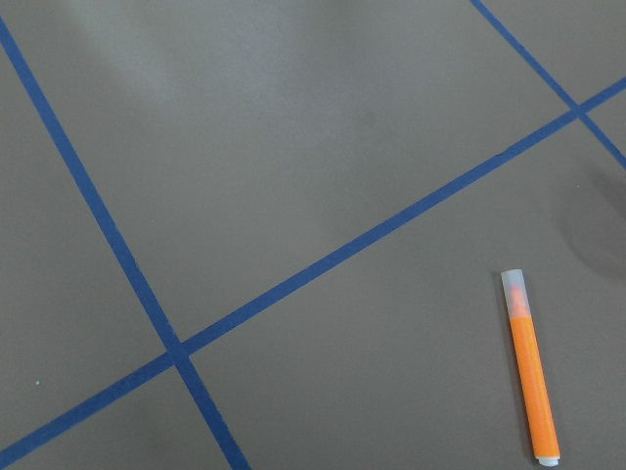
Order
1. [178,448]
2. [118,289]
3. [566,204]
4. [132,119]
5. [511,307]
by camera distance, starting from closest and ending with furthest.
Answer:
[178,448] → [118,289] → [511,307] → [132,119] → [566,204]

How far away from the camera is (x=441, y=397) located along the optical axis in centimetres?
31.7

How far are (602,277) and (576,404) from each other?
0.342 feet

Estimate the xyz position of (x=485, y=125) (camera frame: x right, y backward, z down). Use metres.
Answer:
(0.152, -0.399, -0.098)

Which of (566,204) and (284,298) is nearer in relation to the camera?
(284,298)

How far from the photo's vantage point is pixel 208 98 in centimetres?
37.4

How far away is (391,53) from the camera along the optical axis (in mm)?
413

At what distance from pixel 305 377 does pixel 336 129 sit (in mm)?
199

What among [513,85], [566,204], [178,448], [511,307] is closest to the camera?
[178,448]

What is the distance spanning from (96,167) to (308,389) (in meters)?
0.225

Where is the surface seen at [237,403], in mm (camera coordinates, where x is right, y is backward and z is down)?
(-50, -299, 110)

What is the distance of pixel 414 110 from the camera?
1.296ft

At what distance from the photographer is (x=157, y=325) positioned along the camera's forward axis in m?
0.309

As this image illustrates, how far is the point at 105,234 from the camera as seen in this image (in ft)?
1.069

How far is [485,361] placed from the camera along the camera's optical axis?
329mm

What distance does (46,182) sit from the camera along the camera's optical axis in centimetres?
33.3

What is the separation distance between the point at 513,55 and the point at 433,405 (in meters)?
0.329

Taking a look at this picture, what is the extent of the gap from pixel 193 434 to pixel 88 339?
0.307 ft

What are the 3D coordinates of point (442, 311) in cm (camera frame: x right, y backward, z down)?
(9.6, -33.7, 5.6)

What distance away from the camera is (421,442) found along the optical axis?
0.305m

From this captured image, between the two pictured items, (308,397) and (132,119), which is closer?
(308,397)

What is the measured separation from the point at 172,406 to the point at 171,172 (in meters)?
0.169

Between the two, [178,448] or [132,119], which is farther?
[132,119]
